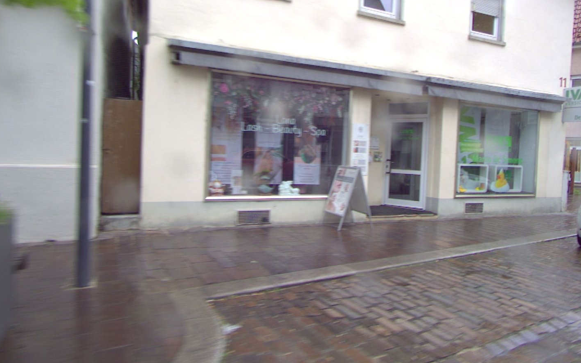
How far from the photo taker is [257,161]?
26.2ft

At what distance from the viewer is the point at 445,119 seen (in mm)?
9079

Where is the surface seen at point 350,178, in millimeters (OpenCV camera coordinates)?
(1087, -57, 7382)

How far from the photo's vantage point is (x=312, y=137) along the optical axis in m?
8.41

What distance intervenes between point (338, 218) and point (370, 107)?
124 inches

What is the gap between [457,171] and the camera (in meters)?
9.84

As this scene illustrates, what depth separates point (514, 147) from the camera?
11.3m

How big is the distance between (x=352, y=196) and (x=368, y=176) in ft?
6.99

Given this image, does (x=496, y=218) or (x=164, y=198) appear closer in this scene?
(x=164, y=198)

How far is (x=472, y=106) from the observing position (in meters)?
10.0

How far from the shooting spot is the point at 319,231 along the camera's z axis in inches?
308

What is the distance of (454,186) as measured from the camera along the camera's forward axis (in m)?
9.50

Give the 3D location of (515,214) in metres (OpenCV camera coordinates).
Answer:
(5.55, 0.78, 10.02)

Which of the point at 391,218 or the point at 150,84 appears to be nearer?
the point at 150,84

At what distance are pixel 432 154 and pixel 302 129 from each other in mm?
3166

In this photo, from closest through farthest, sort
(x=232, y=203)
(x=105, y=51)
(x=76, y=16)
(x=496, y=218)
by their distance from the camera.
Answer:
(x=76, y=16) → (x=232, y=203) → (x=105, y=51) → (x=496, y=218)

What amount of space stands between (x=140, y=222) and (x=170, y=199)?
573 mm

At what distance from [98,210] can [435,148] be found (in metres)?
6.99

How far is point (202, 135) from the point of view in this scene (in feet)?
22.3

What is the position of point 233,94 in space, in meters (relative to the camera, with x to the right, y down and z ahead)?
(-1.05, -1.54, 7.29)

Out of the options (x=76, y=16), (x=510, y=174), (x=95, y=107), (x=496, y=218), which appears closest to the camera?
(x=76, y=16)

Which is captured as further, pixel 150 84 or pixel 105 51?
pixel 105 51

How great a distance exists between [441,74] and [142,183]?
6429mm
